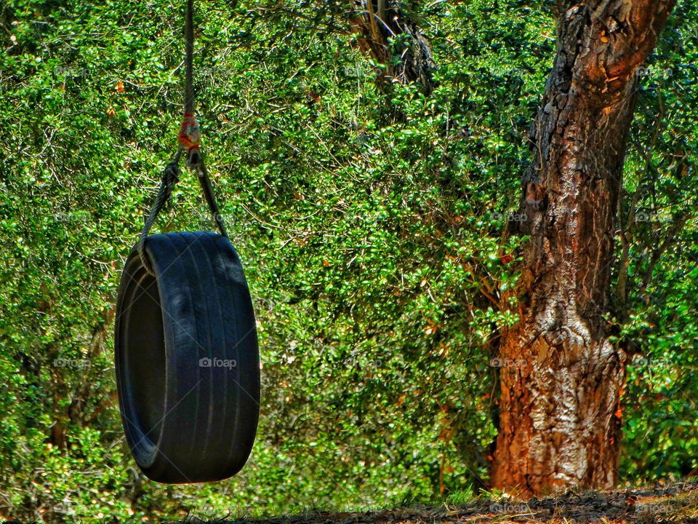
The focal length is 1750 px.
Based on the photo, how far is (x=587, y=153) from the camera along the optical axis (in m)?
13.7

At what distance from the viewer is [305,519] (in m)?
10.5

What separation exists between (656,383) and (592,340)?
73 cm

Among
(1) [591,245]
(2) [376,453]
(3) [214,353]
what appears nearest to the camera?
(3) [214,353]

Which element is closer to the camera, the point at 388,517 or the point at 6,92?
the point at 388,517

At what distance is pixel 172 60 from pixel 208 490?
14.7 feet

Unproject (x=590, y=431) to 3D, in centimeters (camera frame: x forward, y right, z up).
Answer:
(1435, 199, -140)

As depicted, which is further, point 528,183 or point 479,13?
point 479,13

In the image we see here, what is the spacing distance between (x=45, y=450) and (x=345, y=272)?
161 inches

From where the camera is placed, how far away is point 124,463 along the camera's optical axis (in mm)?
18500

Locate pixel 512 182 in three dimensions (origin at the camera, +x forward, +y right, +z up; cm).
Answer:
(1509, 142, 69)

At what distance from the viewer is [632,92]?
1373 centimetres

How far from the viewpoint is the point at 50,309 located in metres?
17.7

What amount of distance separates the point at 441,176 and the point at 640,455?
10.7 ft

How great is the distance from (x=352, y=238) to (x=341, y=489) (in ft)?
10.2

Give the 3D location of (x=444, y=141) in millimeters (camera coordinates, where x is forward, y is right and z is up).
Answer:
(15125, 829, 1043)

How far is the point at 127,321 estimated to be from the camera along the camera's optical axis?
9.34 meters

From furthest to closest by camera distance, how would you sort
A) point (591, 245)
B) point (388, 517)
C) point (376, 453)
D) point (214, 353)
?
point (376, 453) → point (591, 245) → point (388, 517) → point (214, 353)

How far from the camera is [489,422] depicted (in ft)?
50.5

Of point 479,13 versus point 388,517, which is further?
point 479,13

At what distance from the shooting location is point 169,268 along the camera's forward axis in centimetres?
790

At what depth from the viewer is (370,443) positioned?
1687cm

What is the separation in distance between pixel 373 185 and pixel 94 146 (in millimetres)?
2851
